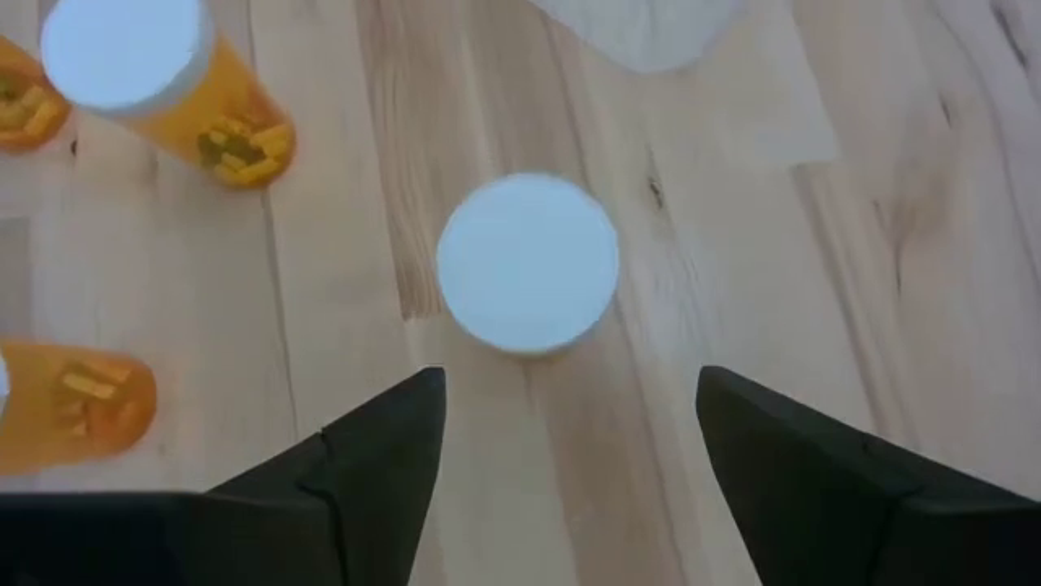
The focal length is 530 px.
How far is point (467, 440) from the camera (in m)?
0.19
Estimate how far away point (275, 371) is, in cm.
19.3
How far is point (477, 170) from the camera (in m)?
0.20
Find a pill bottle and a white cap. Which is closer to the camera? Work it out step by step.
Pill bottle: pixel (34, 108), depth ≈ 20.6 cm
White cap: pixel (529, 238), depth ≈ 13.0 cm
Depths: 13.0 < 20.6
Answer: white cap
